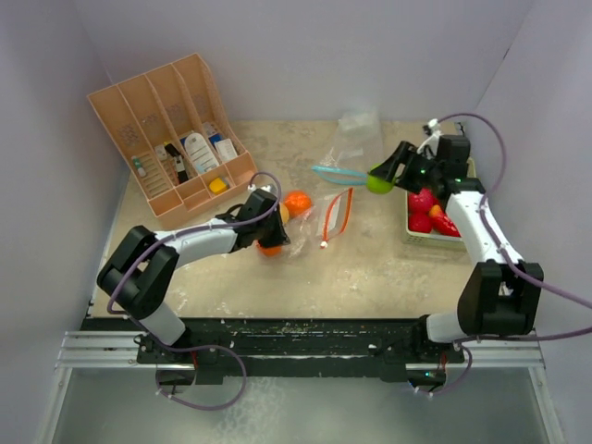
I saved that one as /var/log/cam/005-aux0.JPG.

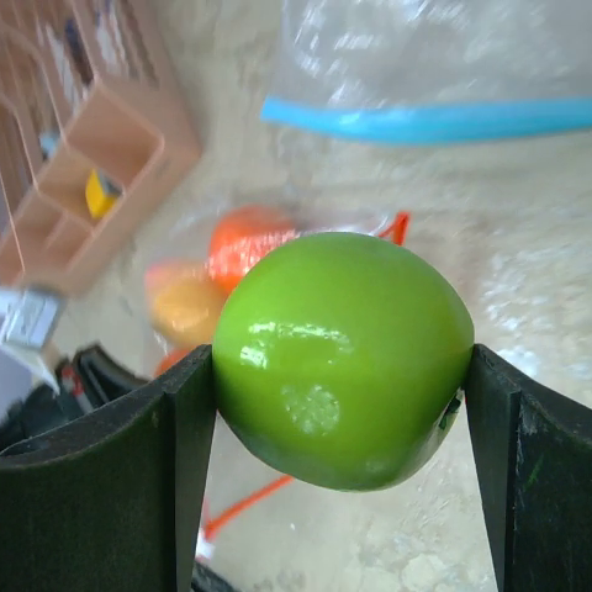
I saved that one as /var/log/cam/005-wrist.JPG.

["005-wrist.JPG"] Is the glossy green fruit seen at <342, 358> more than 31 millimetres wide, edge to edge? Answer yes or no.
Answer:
yes
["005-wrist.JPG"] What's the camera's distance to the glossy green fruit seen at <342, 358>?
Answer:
114 millimetres
